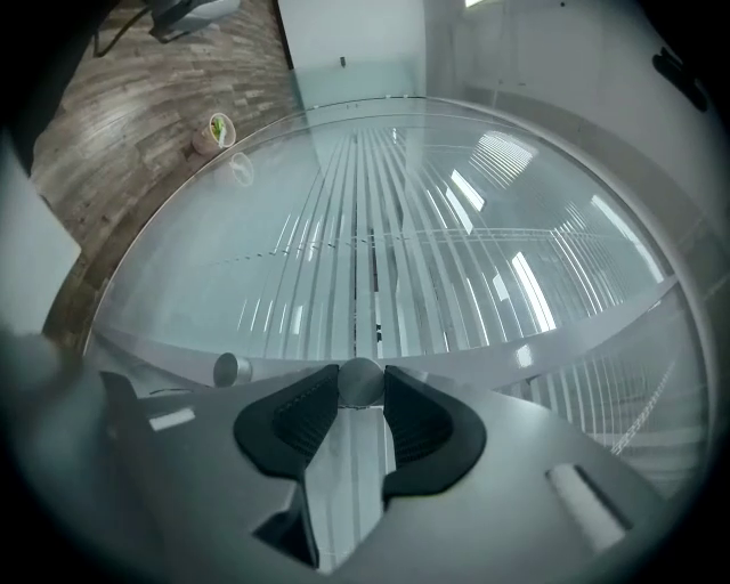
depth from camera for the small round knob at column 362, row 380
1) 10.4 cm 2) 6.1 cm
Answer: 1
Depth of the point at column 248, row 229 from the viewer?
1) 7.0 cm 2) 28.9 cm 3) 14.2 cm 4) 58.7 cm
Answer: 2
Which one is deeper in the image, the point at column 448, row 200 or the point at column 426, row 136?
1) the point at column 426, row 136 2) the point at column 448, row 200
Answer: 1
please estimate depth for the point at column 349, row 371
1) 6.8 cm 2) 16.1 cm 3) 10.5 cm 4) 24.8 cm
Answer: 3
Do you think the point at column 251, row 210 or the point at column 412, row 219 is closer to the camera?
1) the point at column 251, row 210 2) the point at column 412, row 219
Answer: 2
Checking: how far is the point at column 508, row 218 from my camera right now?
1) 23.2 cm 2) 100.3 cm 3) 48.3 cm 4) 208.4 cm
Answer: 1
If you measured straight from the point at column 426, row 136 to the point at column 508, row 218 with a ruler, what would you get?
1) 73.4 cm 2) 46.3 cm
Answer: 2
Measure the point at column 448, row 200 to the small round knob at column 362, row 380, straight line.
1) 19.0 cm 2) 50.7 cm 3) 31.0 cm 4) 82.8 cm
Answer: 3
